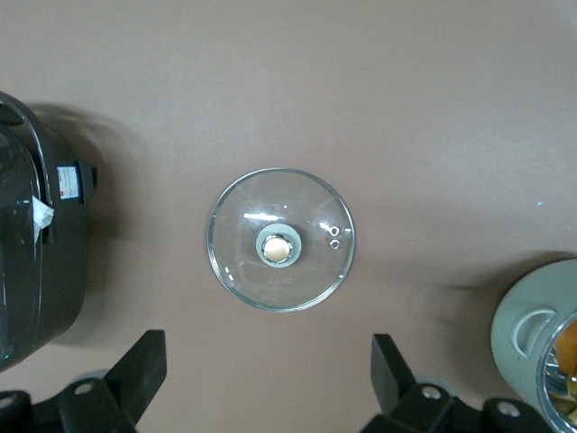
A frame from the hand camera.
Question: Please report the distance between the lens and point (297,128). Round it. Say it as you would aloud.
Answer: fifty-four centimetres

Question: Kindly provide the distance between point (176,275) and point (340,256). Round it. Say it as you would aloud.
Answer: twenty-eight centimetres

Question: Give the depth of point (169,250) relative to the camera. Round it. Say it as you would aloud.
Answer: fifty-nine centimetres

